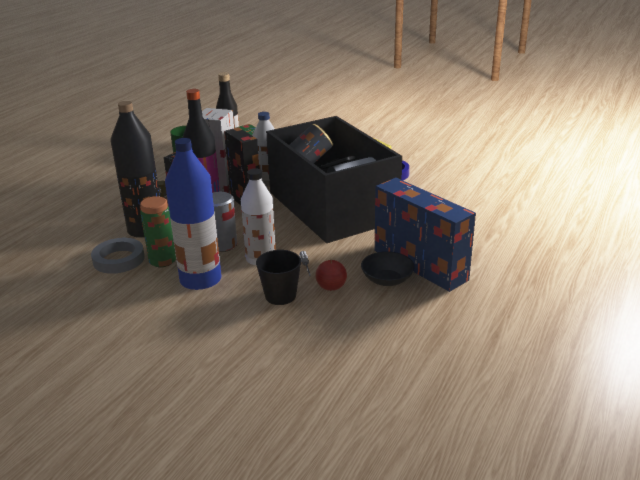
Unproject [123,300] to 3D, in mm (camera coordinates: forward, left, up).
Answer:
(1446, 398, -122)

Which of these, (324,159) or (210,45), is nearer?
(324,159)

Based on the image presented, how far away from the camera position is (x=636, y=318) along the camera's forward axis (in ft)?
4.450

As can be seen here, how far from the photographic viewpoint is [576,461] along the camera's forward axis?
41.77 inches

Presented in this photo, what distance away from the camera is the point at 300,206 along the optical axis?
66.81 inches

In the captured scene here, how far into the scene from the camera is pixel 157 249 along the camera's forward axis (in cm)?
152.0

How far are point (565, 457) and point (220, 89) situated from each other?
4.398ft

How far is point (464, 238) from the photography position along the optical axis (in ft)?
4.609

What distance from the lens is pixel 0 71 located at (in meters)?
2.818

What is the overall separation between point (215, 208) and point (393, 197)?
38.3cm

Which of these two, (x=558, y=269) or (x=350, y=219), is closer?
(x=558, y=269)

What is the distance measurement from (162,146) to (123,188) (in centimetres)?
54.7

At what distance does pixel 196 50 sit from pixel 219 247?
1669 millimetres

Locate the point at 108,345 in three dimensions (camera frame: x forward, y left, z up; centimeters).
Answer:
(132.2, 39.1, -19.5)

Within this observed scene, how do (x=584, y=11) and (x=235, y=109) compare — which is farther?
(x=584, y=11)

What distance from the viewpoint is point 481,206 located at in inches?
69.20

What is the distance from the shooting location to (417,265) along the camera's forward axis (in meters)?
1.492
